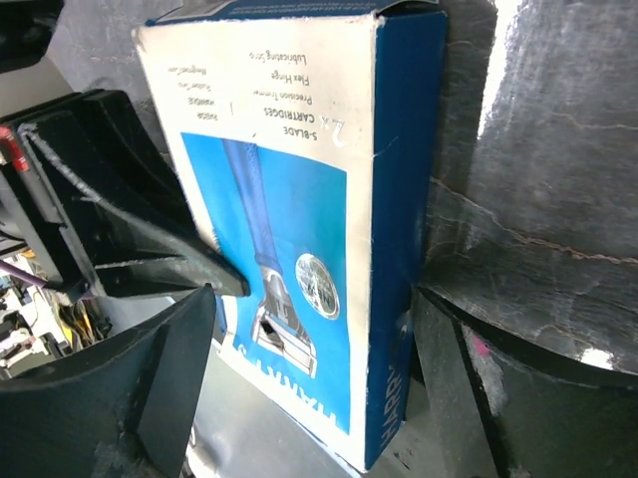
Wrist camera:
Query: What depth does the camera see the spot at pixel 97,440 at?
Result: 0.068 metres.
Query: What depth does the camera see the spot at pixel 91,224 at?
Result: 0.197 metres.
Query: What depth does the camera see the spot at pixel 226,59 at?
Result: 0.124 metres.
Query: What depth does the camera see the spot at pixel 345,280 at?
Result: 0.134 metres.
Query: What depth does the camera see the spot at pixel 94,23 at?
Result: 0.261 metres.
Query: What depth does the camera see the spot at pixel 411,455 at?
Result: 0.205 metres.
